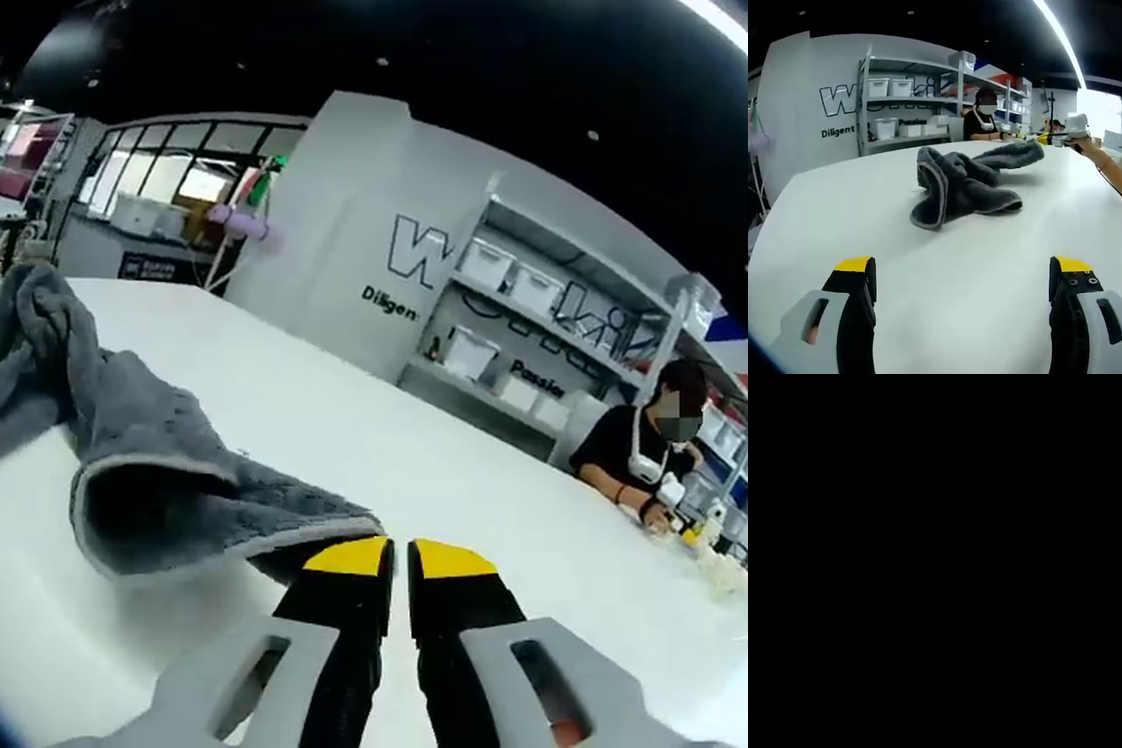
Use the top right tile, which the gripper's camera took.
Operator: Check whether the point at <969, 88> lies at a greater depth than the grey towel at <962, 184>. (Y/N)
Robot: Y.
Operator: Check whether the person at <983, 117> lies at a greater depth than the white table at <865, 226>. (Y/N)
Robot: Y.
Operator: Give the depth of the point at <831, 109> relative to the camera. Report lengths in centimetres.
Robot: About 186.4 cm.
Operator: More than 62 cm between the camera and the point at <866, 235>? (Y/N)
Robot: N.
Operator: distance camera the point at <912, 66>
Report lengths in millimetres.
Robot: About 1991 mm.
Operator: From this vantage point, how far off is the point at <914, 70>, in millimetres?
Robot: About 2226 mm.
